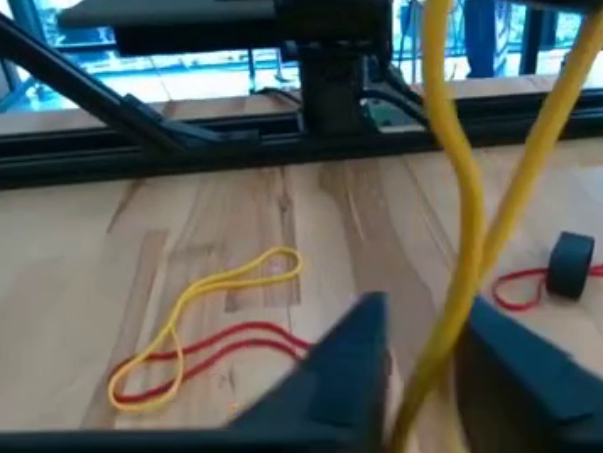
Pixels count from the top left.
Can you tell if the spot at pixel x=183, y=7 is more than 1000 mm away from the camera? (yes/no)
No
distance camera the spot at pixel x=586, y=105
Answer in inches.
Around 19.4 in.
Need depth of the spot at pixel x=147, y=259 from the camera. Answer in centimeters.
About 37.0 cm from the camera.
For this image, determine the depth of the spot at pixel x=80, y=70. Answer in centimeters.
The depth is 43.2 cm.
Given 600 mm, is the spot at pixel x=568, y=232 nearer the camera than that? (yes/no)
Yes
